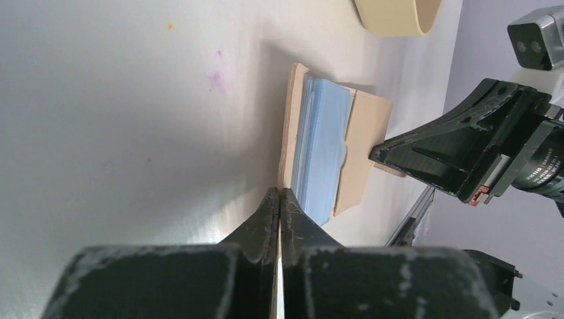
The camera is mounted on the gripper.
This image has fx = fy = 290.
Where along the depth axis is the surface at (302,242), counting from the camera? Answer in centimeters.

Maybe 8.1 cm.

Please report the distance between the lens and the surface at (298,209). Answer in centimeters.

I'd estimate 11.1 cm.

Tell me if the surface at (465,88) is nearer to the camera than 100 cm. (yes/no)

yes

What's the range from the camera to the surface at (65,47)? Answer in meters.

0.080 m from the camera.

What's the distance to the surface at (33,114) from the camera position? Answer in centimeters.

7.8 cm.

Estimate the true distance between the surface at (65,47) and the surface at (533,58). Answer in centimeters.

I'd say 31.1 cm.

